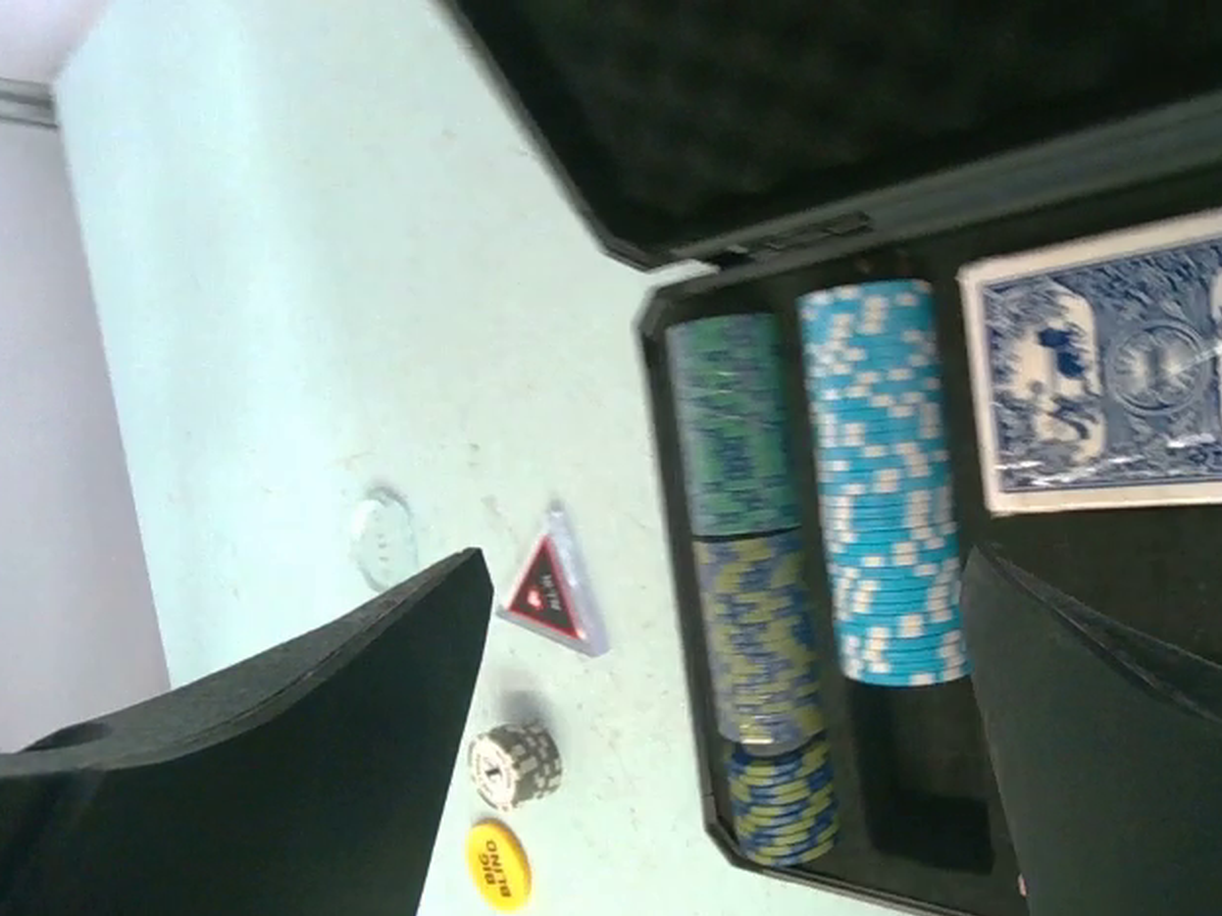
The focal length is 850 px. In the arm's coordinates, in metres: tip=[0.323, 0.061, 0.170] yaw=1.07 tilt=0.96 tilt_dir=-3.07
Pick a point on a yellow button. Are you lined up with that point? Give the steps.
Yellow button: pixel (499, 862)
Spot straight below the gripper: (954, 492)
Offset right in the picture ≈ -0.279 m
Offset up in the picture ≈ -0.246 m
Picture right, in the arm's axes = (cos(yaw), sin(yaw)) = (cos(1.07), sin(1.07)) = (0.480, 0.877)
Picture up, in the arm's axes = (-sin(yaw), cos(yaw)) = (-0.877, 0.480)
Move = offset right × picture right + offset up × picture up = -0.279 × (0.480, 0.877) + (-0.246) × (-0.877, 0.480) = (0.082, -0.363) m
Target = tip + move = (0.323, 0.061) + (0.082, -0.363) = (0.405, -0.302) m
Distance to move = √(0.082² + (-0.363)²) = 0.372 m
Lined up (within 0.02 m)? 0.372 ≥ 0.02, so no
